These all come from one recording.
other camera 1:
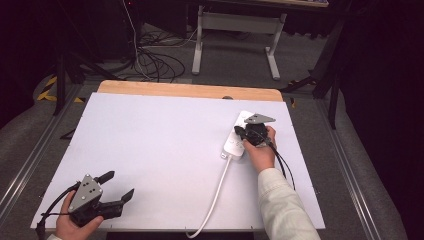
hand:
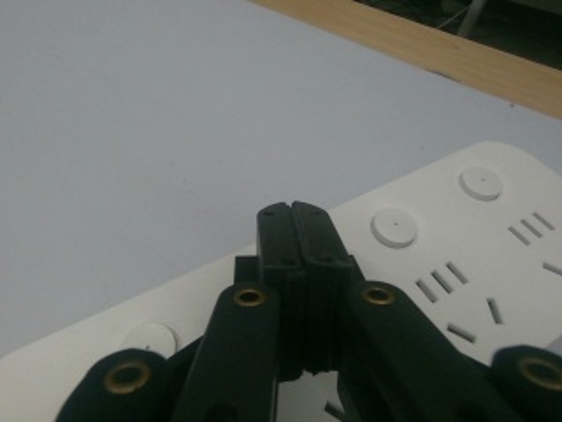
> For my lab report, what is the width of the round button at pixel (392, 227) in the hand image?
1.4 centimeters.
